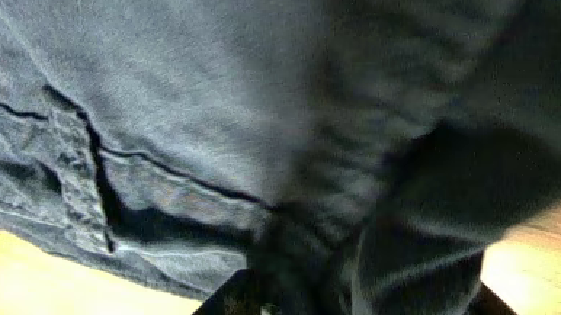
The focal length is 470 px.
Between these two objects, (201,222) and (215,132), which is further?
(201,222)

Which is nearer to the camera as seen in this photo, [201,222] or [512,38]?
[512,38]

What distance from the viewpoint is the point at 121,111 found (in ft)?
0.35

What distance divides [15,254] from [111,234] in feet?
0.28

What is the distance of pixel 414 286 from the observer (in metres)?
0.08

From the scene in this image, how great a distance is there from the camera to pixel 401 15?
6.7cm

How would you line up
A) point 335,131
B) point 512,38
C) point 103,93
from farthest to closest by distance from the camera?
1. point 103,93
2. point 335,131
3. point 512,38

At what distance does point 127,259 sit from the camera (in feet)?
0.51

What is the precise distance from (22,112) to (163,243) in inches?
1.84

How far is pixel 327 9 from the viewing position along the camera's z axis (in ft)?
0.23

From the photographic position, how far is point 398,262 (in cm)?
8.3

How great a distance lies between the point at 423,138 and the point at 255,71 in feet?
0.10

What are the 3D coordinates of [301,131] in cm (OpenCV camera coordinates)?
(0.4, -0.5, 8.8)

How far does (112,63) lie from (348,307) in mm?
69

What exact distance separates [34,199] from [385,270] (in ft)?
0.35

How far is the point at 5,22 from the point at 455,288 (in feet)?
0.34

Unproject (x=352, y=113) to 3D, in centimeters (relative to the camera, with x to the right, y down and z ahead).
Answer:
(1.3, -0.8, 8.1)

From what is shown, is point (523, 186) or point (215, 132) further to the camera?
point (215, 132)

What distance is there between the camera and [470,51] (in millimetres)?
66

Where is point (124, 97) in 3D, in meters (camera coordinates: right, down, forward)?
(-0.032, -0.013, 0.105)

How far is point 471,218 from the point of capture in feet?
0.26

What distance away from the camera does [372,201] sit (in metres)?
0.09

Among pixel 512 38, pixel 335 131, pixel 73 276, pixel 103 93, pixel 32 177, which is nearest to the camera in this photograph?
pixel 512 38
